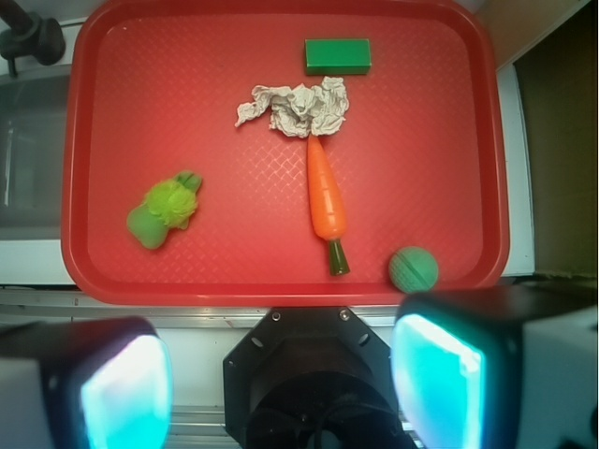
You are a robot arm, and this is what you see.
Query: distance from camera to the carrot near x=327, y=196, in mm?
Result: 261 mm.
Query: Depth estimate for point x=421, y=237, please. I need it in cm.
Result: 28.5 cm.
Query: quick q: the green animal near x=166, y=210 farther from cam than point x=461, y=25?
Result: No.
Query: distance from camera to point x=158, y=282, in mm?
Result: 275 mm.
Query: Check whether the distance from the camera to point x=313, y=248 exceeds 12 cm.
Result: Yes.
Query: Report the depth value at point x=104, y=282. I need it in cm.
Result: 26.8 cm.
